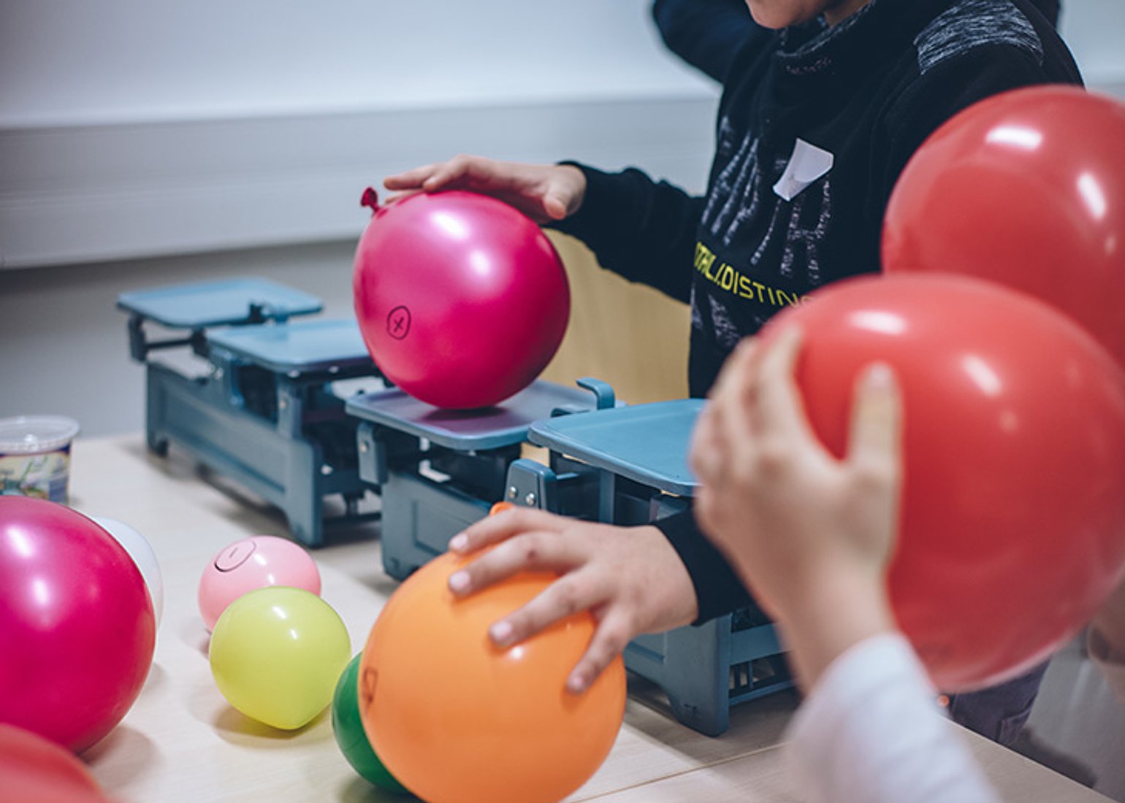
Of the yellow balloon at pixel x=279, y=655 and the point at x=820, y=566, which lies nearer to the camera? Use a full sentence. In the depth comparison of the yellow balloon at pixel x=279, y=655 and the point at x=820, y=566, the closer one is the point at x=820, y=566.
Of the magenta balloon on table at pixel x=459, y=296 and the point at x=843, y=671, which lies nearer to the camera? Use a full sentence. In the depth comparison of the magenta balloon on table at pixel x=459, y=296 and the point at x=843, y=671, the closer one is the point at x=843, y=671.
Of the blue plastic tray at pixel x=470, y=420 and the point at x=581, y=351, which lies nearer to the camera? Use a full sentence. In the depth comparison of the blue plastic tray at pixel x=470, y=420 and the point at x=581, y=351, the closer one is the blue plastic tray at pixel x=470, y=420.
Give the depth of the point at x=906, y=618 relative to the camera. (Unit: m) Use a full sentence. Looking through the camera, the point at x=906, y=618 is about 0.880 metres away.
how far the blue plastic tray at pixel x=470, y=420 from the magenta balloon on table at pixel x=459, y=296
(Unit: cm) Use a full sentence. The distance separating the blue plastic tray at pixel x=470, y=420 and the magenta balloon on table at pixel x=459, y=296 is roughly 10.5 centimetres.
